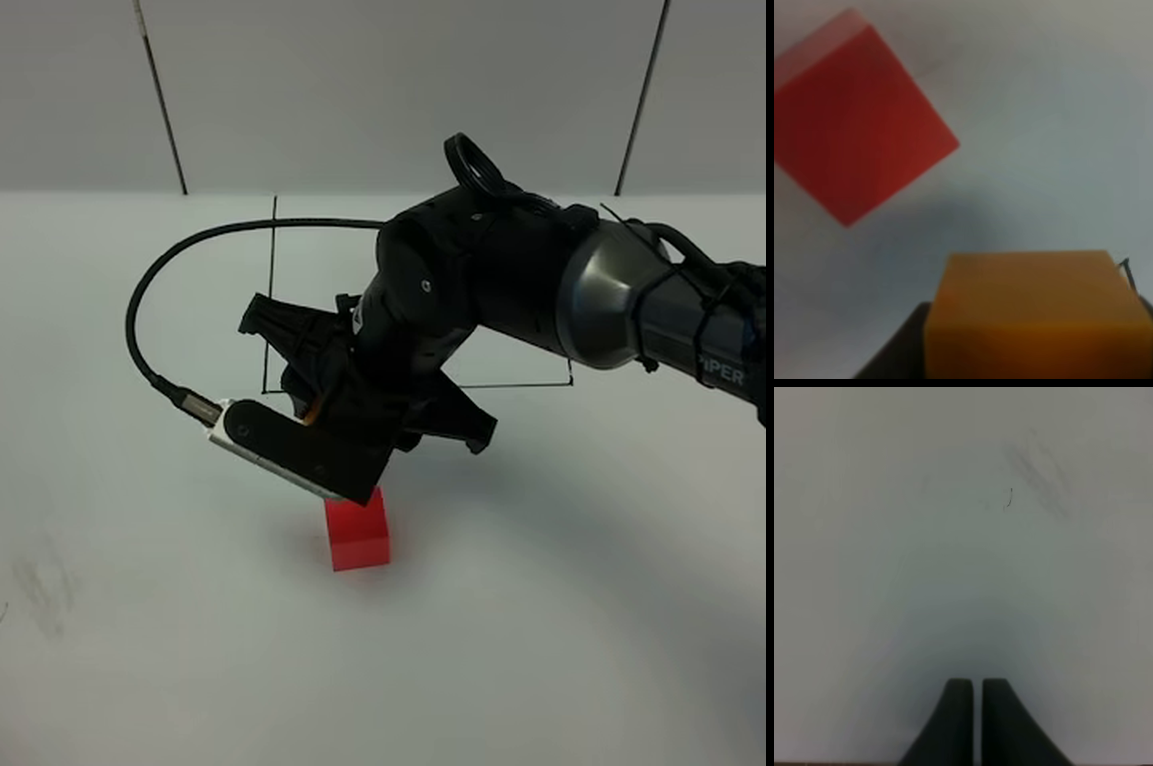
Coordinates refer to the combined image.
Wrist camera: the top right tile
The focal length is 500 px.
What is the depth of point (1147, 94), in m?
0.203
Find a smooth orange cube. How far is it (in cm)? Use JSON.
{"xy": [1036, 300], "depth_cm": 10.0}
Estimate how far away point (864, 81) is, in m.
0.121
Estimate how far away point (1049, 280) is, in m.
0.112
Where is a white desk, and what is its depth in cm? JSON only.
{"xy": [1115, 124], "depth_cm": 20.3}
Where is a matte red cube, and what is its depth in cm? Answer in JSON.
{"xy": [847, 124], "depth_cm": 12.4}
